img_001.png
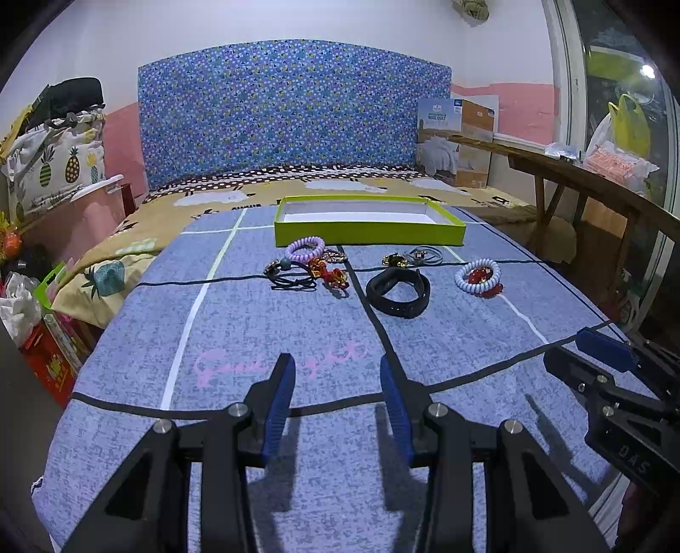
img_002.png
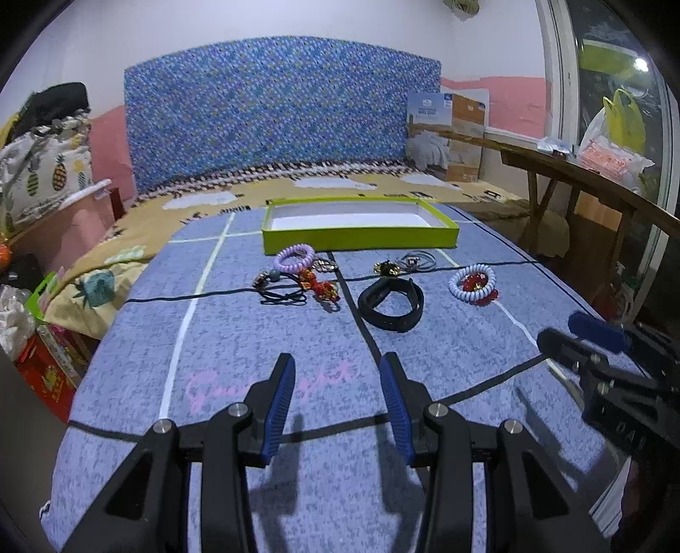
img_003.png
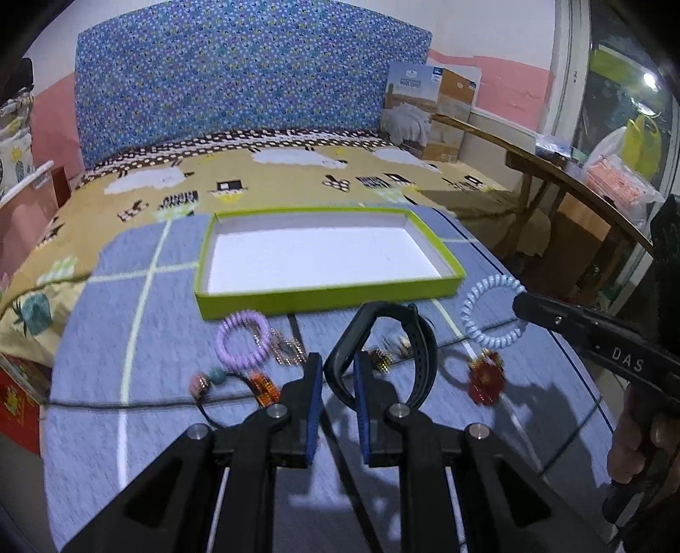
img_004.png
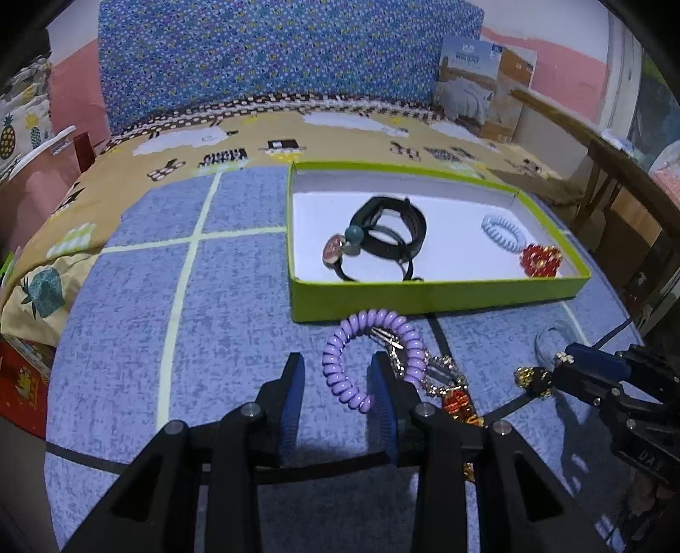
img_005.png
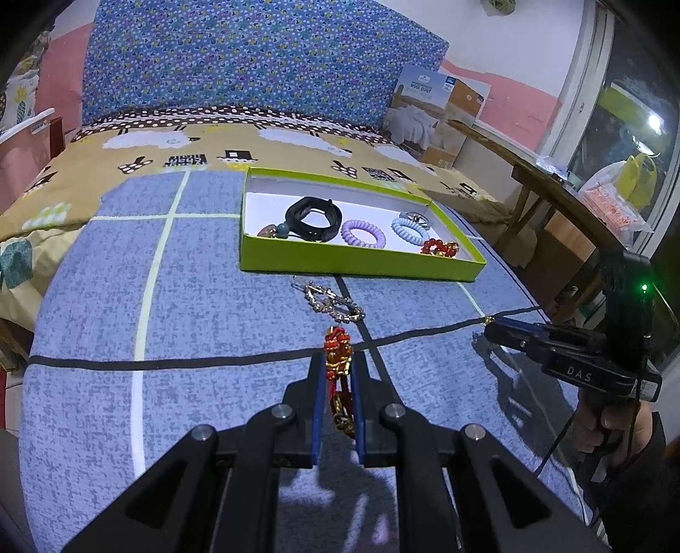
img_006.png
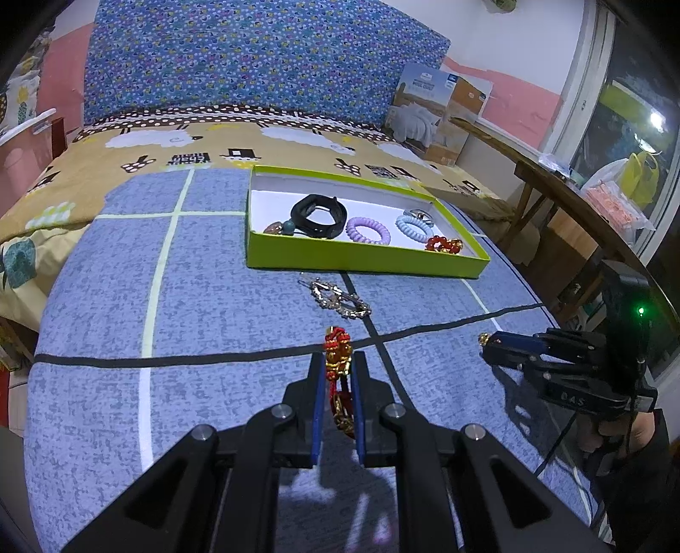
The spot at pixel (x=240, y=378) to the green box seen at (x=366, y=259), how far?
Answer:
Around 5.7 inches.
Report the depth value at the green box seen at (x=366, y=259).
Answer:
It's 9.0 inches away.
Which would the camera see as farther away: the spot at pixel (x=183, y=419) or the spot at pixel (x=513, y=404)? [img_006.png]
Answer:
The spot at pixel (x=513, y=404) is the more distant one.
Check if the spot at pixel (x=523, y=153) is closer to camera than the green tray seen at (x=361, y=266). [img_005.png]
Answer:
no
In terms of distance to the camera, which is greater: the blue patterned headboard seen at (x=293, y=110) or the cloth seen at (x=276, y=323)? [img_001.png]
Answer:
The blue patterned headboard is farther.
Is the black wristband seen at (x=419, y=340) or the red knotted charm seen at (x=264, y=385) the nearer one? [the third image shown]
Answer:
I'd say the black wristband.
